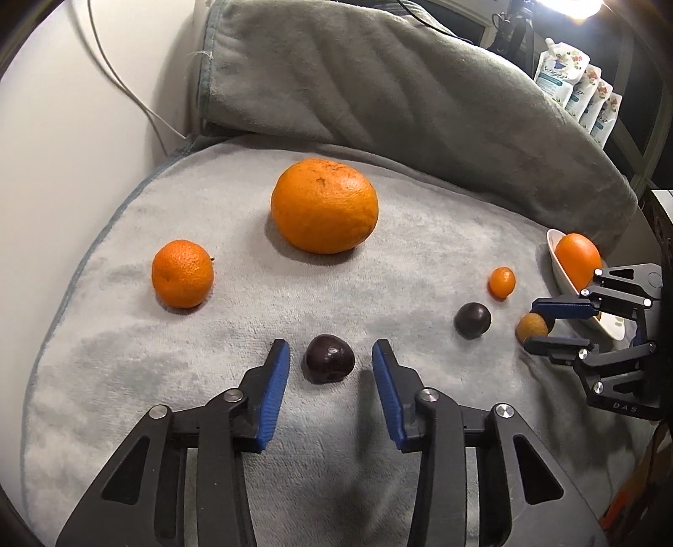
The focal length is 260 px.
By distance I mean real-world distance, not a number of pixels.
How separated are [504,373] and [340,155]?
27.5 cm

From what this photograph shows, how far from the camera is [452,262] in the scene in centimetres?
19.9

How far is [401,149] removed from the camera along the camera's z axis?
0.903 feet

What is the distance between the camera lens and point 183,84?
19.8cm

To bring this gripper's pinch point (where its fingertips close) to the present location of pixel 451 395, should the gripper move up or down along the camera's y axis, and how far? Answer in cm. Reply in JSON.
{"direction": "down", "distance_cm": 3.0}

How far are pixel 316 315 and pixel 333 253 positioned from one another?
0.052 meters

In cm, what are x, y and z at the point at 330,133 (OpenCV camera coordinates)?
(-0.1, -16.9, 26.5)

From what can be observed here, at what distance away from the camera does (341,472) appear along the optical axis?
90mm

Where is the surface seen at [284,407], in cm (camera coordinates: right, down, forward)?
(-2.1, 5.7, 10.5)

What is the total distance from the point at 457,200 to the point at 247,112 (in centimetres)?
25.9

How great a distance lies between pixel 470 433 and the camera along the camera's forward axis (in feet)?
0.206

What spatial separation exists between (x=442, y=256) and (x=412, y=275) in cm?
4.4

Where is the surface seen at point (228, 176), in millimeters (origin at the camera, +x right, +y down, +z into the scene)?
(-96, -97, 215)

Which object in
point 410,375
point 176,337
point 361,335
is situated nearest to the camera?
point 410,375

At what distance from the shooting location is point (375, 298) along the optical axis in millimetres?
160

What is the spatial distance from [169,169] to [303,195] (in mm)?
173

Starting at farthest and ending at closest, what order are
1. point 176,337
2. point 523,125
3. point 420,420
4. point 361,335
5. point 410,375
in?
point 523,125 > point 361,335 > point 176,337 > point 410,375 > point 420,420

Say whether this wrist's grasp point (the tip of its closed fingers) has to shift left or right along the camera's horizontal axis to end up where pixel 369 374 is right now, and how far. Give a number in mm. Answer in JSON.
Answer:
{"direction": "right", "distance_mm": 20}

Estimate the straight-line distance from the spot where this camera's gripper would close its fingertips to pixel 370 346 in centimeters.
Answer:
2.2

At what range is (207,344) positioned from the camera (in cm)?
11.7

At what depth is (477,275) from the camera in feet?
0.643

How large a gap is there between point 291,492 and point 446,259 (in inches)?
7.67

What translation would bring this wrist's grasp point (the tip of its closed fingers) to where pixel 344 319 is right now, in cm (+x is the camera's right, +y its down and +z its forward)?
(0.7, -1.2, 1.5)

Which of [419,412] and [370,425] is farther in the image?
[370,425]

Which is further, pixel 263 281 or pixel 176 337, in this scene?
pixel 263 281

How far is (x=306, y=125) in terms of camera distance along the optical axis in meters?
0.252
